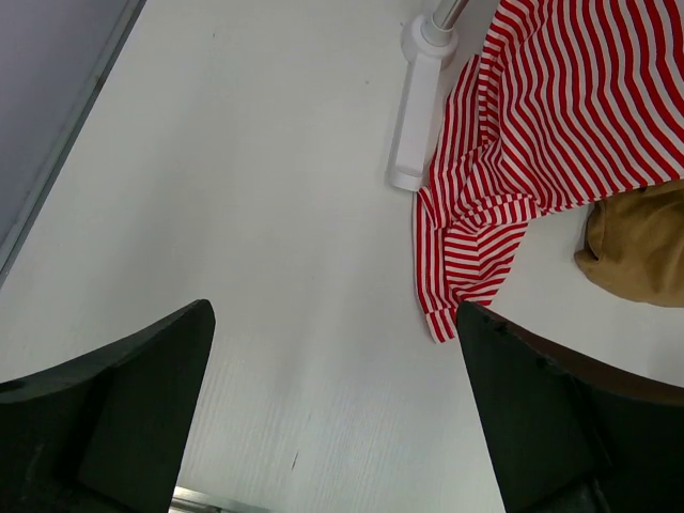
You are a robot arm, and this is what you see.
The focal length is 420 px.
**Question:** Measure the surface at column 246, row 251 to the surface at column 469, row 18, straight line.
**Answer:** about 0.385 m

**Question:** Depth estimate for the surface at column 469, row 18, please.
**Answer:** about 0.494 m

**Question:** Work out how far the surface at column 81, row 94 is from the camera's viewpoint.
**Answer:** about 0.411 m

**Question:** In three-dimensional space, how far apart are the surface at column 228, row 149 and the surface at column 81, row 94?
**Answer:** about 0.157 m

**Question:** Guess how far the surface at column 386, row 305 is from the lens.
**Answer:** about 0.397 m

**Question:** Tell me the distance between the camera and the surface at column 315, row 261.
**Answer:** about 0.397 m

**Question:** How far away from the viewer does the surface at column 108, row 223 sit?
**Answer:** about 0.377 m

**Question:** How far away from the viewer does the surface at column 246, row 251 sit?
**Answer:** about 0.390 m

